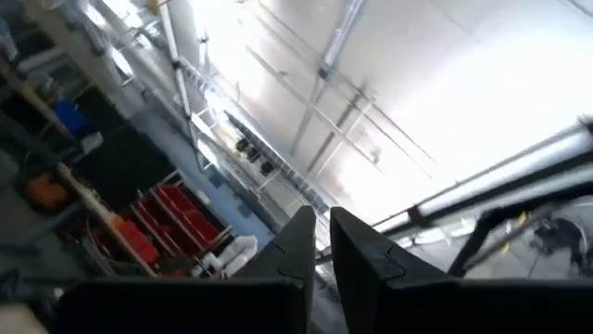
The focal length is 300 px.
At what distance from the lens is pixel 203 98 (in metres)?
4.57

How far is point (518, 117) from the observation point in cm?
183.2

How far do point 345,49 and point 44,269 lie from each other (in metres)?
3.42

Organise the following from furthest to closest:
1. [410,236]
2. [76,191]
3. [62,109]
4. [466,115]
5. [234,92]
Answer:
[234,92], [62,109], [76,191], [410,236], [466,115]

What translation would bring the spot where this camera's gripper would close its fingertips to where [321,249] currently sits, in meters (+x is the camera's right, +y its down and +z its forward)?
(0.320, 1.139, 4.273)

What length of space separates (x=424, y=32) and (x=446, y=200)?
1.06m

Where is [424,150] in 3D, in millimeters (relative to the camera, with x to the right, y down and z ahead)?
(1074, -161, 2542)

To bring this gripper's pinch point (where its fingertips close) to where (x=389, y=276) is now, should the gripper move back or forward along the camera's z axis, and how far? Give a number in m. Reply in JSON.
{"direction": "back", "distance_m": 0.050}

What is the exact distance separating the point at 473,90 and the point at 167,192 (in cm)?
382.4

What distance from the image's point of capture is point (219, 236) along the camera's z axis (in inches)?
164.08

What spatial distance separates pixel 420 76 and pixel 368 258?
232.2cm

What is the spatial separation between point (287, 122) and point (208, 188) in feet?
6.65

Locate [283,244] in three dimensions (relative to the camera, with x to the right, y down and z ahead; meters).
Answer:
(-0.004, 0.018, 0.073)

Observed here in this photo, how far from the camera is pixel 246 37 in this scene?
3141mm

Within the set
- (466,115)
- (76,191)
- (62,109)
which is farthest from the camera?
(62,109)

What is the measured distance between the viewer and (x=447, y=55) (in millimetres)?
1876

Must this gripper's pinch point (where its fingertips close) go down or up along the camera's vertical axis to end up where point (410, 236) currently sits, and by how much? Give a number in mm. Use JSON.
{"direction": "down", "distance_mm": 495}

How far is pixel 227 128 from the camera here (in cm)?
480.8

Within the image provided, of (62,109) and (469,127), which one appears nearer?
(469,127)

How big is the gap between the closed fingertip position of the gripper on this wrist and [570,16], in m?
1.93

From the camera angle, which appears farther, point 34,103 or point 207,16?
point 207,16

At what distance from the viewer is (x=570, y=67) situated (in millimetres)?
1498

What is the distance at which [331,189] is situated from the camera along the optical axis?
415.8 centimetres

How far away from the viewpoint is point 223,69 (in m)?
3.86

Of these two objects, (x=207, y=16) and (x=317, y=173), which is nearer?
(x=207, y=16)

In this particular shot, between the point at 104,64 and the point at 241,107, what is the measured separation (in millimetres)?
2231

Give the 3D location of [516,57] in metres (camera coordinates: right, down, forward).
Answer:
(1.198, -0.618, 1.628)
